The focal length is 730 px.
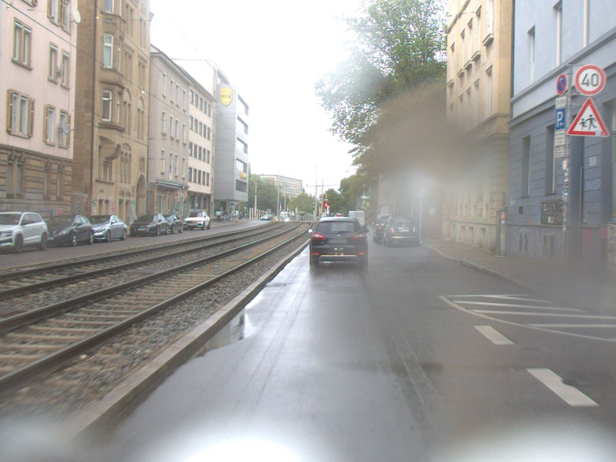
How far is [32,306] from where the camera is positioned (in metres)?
12.0

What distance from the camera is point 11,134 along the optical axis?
1468 inches

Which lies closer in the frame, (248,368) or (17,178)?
(248,368)

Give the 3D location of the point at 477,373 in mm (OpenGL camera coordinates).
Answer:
(1700, -1368, -7305)

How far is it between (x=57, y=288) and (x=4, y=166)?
24089 millimetres

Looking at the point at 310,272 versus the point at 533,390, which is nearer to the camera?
the point at 533,390

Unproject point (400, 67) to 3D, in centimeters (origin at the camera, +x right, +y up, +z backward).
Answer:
(689, 1153, -5405)

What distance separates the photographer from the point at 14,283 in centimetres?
1633

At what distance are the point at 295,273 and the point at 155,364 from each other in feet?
39.1

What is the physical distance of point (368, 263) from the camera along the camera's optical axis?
71.0 ft

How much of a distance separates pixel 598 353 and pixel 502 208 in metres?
18.0

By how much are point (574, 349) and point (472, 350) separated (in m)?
1.23

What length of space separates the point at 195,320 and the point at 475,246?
73.6 ft

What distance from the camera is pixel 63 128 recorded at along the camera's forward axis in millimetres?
43671

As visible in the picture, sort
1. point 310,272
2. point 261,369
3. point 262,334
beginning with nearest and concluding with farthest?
point 261,369
point 262,334
point 310,272

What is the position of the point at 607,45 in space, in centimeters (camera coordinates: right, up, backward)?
(714, 421, -1700)

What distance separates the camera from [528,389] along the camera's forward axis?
264 inches

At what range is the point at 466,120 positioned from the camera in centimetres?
3699

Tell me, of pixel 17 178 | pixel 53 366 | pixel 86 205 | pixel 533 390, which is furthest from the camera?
pixel 86 205

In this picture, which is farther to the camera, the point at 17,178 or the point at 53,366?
the point at 17,178

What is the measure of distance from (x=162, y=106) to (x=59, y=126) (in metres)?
24.9

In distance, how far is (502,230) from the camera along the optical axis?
2562 cm

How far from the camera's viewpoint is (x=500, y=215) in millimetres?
25676
